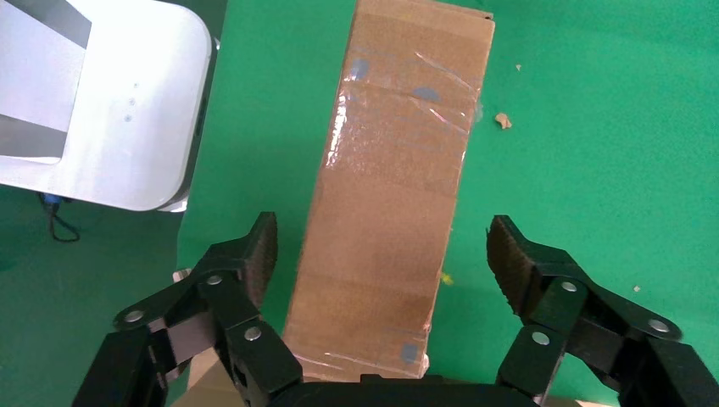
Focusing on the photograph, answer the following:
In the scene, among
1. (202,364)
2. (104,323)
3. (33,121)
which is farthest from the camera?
(104,323)

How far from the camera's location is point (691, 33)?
1.185ft

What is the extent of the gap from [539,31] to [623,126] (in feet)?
0.413

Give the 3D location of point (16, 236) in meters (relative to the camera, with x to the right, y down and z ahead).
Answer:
(-1.022, 0.084, 1.084)

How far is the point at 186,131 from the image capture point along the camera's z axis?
736mm

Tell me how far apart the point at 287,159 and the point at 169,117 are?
1.587 feet

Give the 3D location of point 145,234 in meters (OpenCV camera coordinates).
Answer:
(-0.626, 0.078, 1.063)

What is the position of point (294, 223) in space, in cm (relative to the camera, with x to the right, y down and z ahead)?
(-6.9, 1.6, 38.0)

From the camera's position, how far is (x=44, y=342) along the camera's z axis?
107.0 centimetres

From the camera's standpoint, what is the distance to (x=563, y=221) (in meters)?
0.363

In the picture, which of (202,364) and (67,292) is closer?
(202,364)

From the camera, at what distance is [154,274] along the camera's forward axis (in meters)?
1.055

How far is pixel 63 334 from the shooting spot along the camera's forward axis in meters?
1.067

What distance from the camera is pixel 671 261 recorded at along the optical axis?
356 millimetres

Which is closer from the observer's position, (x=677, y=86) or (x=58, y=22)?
(x=677, y=86)

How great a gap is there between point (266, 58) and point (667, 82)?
40.3 cm

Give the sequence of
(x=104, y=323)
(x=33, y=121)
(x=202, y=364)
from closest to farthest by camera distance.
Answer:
(x=202, y=364) < (x=33, y=121) < (x=104, y=323)

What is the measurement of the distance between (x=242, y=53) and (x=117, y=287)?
97.2 cm

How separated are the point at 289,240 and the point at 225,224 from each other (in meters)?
0.069

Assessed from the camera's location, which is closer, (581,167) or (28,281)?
(581,167)

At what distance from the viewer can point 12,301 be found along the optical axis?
1079mm

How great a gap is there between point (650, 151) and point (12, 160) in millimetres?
1064

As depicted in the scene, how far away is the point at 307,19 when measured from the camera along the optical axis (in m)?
0.386
